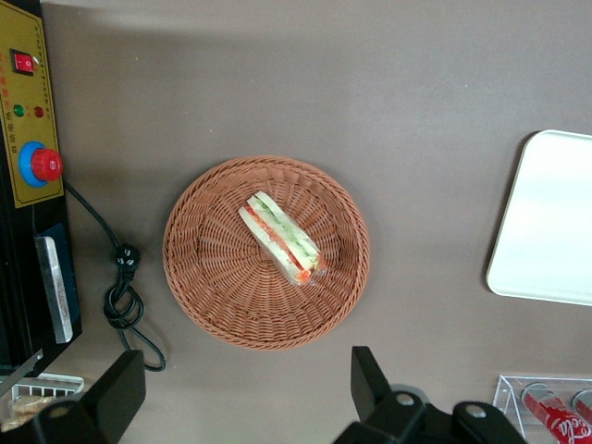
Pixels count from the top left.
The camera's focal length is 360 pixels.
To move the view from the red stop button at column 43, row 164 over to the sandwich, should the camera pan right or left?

right

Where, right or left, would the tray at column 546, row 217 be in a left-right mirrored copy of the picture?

left

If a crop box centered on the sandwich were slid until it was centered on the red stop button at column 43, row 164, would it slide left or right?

left

